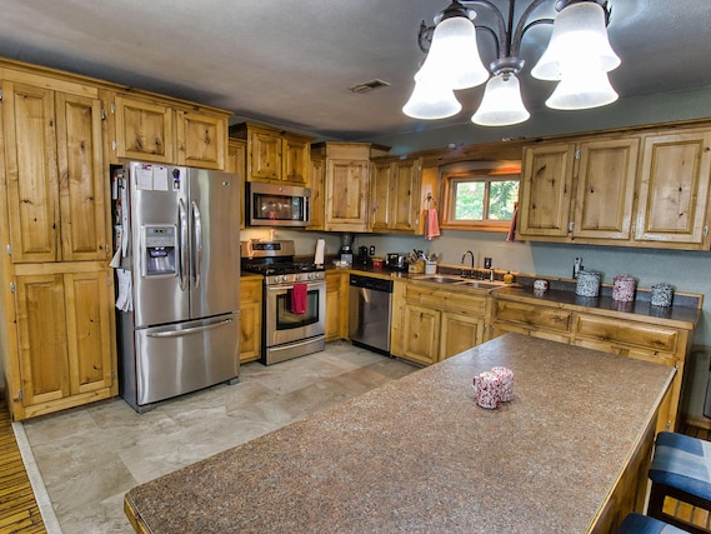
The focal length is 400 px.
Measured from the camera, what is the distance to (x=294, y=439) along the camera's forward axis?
113 cm

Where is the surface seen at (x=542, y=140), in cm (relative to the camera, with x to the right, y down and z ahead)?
(156, -105, 339)

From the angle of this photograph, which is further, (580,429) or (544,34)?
(544,34)

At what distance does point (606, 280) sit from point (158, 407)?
380cm

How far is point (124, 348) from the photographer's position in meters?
3.07

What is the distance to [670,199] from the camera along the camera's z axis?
287 cm

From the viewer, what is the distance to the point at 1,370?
3130mm

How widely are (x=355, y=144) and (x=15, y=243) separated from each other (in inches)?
131

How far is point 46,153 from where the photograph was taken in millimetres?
2633

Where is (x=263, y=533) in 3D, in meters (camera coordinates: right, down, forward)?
(-0.18, 0.52, 0.78)

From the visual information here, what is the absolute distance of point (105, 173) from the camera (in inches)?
114

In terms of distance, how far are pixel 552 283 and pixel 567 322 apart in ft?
2.33

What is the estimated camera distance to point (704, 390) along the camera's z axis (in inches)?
122

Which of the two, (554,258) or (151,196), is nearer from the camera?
(151,196)

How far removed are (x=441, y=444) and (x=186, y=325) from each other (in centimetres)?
259

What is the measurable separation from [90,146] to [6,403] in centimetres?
206

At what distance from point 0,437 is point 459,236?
420cm

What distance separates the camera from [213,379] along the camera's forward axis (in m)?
3.39

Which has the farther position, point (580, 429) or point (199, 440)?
point (199, 440)

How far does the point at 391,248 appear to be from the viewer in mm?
5092

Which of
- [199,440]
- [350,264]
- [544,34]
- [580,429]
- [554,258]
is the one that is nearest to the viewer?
[580,429]

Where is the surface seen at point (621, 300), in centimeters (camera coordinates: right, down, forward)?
(209, 27, 323)

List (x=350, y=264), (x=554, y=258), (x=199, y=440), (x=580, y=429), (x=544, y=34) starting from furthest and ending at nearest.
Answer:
1. (x=350, y=264)
2. (x=554, y=258)
3. (x=199, y=440)
4. (x=544, y=34)
5. (x=580, y=429)
